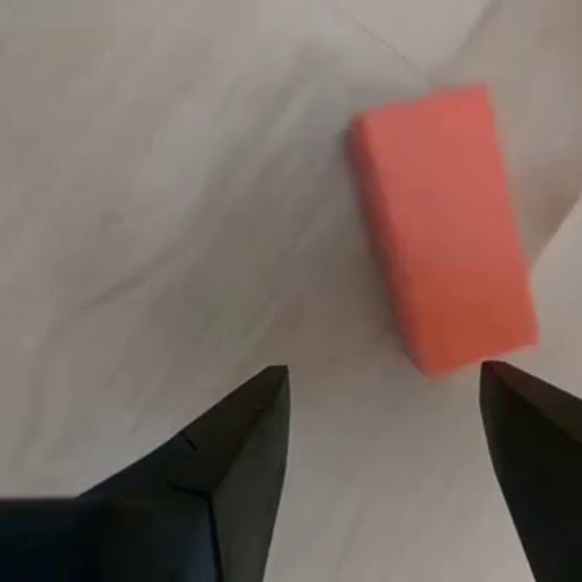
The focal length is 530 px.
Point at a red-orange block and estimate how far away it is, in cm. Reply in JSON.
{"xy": [442, 227], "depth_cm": 11.2}
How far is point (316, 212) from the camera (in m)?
0.123
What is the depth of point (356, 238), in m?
0.125
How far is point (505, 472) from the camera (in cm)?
8.7
